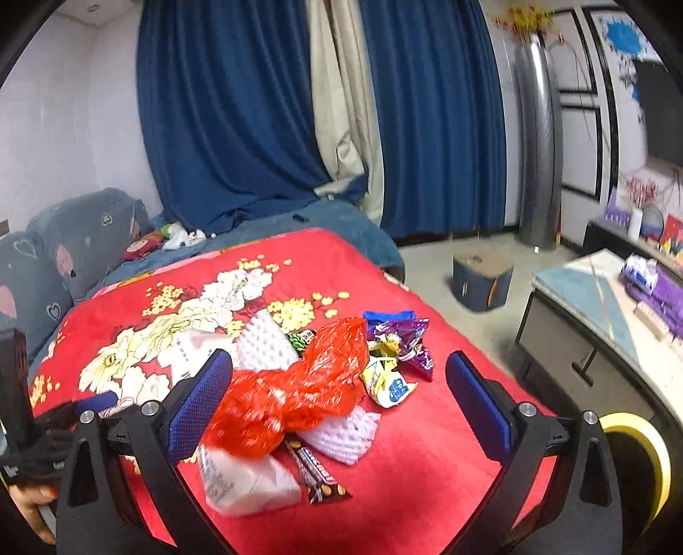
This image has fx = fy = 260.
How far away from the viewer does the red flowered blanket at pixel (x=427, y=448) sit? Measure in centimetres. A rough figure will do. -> roughly 18 cm
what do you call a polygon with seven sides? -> A heptagon
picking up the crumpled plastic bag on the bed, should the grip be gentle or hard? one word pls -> Gentle
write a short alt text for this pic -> A gripper reaches toward a pile of crumpled bags and wrappers on a floral bedspread in a bedroom with curtains.
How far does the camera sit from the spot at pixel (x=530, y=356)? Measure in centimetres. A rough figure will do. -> roughly 71 cm
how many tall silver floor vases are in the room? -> There is one tall silver vase, near the wall on the right.
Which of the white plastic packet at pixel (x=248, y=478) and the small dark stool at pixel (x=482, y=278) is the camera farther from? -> the small dark stool
